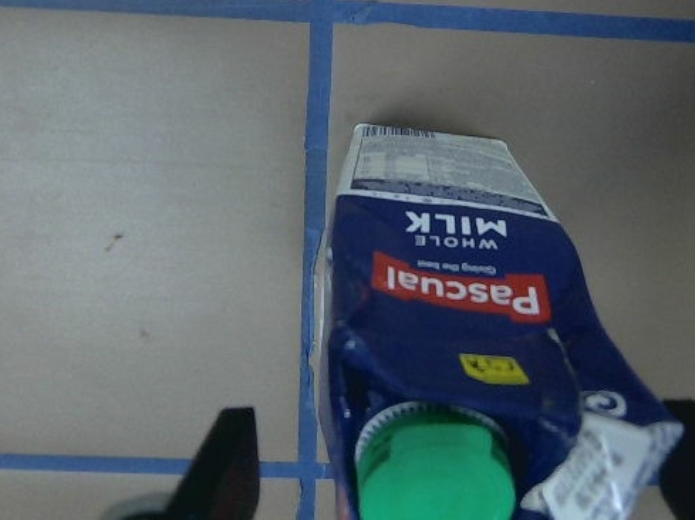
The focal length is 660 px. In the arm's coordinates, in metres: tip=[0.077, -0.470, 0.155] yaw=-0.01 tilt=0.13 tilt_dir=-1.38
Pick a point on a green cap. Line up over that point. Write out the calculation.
Green cap: at (432, 462)
Going straight down, the gripper lands at: (455, 421)
Error right in the picture ≈ -0.007 m
Error up in the picture ≈ 0.013 m (as if seen from straight overhead; perspective puts the point's pixel below the landing spot)
Picture right, in the arm's axes = (cos(yaw), sin(yaw)) = (cos(-0.01), sin(-0.01)) = (1.000, -0.010)
Picture up, in the arm's axes = (-sin(yaw), cos(yaw)) = (0.010, 1.000)
Move = error right × picture right + error up × picture up = -0.007 × (1.000, -0.010) + 0.013 × (0.010, 1.000) = (-0.007, 0.013) m
New position = tip + move = (0.077, -0.470) + (-0.007, 0.013) = (0.070, -0.457) m
Distance to move = √((-0.007)² + 0.013²) = 0.015 m
Lined up to begin with (within 0.02 m)? 0.015 < 0.02, so yes
